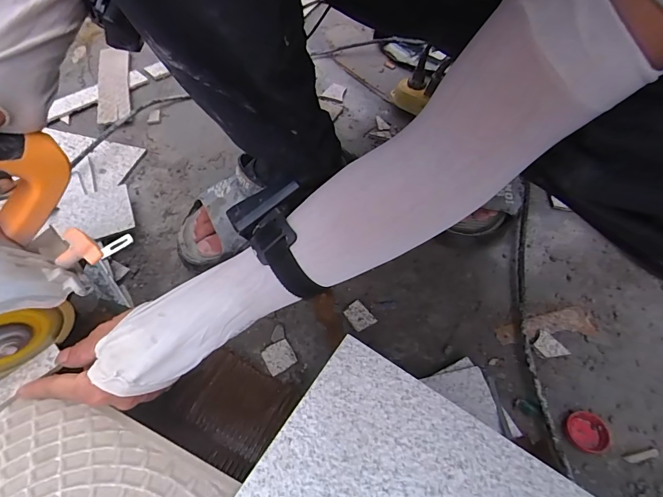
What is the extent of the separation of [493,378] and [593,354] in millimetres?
170

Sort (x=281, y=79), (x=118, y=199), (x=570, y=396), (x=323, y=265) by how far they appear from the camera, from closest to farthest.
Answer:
(x=323, y=265) < (x=281, y=79) < (x=570, y=396) < (x=118, y=199)

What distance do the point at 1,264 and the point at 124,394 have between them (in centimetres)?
14.1

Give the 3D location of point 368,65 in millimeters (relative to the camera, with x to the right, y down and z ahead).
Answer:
(84, -411, 838)

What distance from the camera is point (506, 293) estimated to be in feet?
1.753

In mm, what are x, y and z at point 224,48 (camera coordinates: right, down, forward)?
(-85, -159, 295)

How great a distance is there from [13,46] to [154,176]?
0.390m

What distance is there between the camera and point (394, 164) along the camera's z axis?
0.853 feet

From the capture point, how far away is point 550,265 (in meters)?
0.550

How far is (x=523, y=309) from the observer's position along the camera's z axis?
51.5 centimetres

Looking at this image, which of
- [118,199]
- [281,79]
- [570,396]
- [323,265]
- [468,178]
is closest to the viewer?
[468,178]

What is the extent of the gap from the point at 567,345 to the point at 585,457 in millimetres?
133

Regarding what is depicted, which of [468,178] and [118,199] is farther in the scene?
[118,199]

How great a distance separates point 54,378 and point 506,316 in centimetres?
51.5

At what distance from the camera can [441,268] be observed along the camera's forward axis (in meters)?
0.554

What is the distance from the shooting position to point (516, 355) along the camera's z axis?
483 millimetres

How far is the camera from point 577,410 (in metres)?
0.451

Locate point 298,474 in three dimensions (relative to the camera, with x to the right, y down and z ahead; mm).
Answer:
(-27, 181, 299)

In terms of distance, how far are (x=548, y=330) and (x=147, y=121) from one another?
79.3cm

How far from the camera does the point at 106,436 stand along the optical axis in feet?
1.049

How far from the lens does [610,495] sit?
0.412 m

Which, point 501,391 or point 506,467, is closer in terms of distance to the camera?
point 506,467

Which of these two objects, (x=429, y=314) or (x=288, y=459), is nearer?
(x=288, y=459)
